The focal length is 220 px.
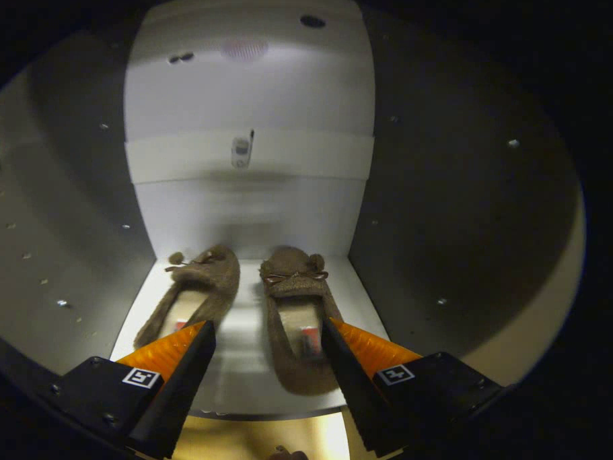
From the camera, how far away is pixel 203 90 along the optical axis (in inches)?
7.46

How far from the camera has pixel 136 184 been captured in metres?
0.23

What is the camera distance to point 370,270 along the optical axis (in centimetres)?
30.3

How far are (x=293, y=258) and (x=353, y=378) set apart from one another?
0.24m

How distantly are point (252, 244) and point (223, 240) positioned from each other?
0.153 ft

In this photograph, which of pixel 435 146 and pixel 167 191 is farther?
pixel 167 191

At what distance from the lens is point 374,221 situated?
29.3 centimetres

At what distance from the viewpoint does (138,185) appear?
236 mm

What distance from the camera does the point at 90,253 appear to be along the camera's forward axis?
0.14 m

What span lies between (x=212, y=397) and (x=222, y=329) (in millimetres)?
97

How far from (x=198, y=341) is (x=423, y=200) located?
0.23m

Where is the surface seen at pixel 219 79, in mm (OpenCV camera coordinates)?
(-90, -207, 186)

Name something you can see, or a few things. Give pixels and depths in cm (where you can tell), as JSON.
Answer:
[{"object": "yellowish floor", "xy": [264, 444]}, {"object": "white shelf strip", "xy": [249, 155], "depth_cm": 25.3}]

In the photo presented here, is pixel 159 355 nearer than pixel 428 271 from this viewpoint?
Yes

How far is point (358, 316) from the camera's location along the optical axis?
262 millimetres

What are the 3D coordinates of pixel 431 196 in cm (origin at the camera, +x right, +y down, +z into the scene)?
(11.8, -3.6, 18.1)

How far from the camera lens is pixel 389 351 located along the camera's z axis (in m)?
0.09
